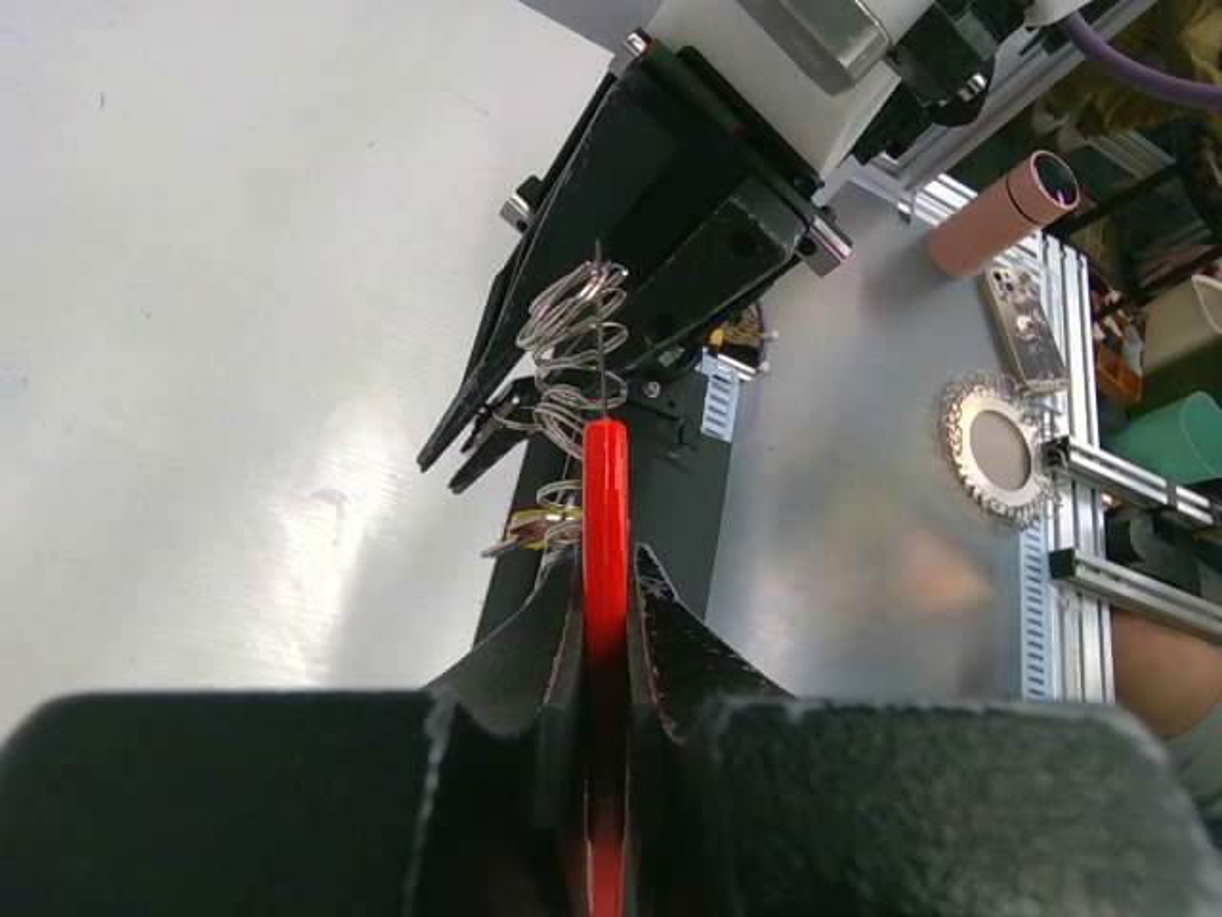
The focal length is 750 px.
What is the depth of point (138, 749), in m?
0.03
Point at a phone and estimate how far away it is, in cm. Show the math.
Pixel: (1037, 362)
Opposite edges: (1005, 269), (1047, 390)
Apparent size = sqrt((1047 - 1005)**2 + (390 - 269)**2) = 128 px
True size ~ 14.7 cm
Depth = focal length * true size / apparent size = 750 * 14.7 / 128 = 86.1 cm
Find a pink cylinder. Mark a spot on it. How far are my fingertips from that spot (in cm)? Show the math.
Where the fingertips would meet: pixel (606, 556), depth ~ 14.9 cm
Pink cylinder: pixel (1033, 195), depth ~ 70.7 cm
Forward = object depth - fingertip depth = 70.7 - 14.9 = 55.8 cm
Right of the fingertips ~ 40.1 cm
Down from the fingertips ~ -27.9 cm
Distance = sqrt(forward**2 + right**2 + down**2) = sqrt(55.8**2 + 40.1**2 + (-27.9)**2) = 74.2 cm
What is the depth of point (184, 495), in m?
0.45
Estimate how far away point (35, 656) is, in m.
0.40
